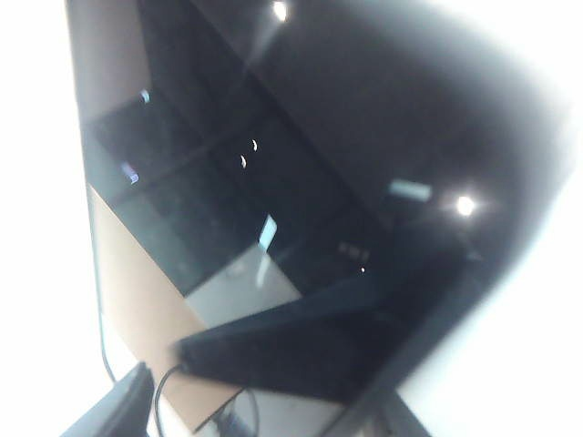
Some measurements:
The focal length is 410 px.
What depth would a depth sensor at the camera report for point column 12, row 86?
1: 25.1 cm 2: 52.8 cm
1
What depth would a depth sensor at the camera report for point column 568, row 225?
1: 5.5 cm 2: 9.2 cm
2
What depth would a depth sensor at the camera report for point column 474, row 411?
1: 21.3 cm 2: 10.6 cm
2
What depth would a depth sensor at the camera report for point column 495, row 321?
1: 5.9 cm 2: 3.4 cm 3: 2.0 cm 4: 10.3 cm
4
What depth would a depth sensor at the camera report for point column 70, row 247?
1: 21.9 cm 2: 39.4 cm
1
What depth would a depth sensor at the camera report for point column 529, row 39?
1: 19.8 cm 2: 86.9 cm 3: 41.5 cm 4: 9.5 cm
4
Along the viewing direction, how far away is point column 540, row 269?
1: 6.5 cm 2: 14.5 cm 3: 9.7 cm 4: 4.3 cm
3
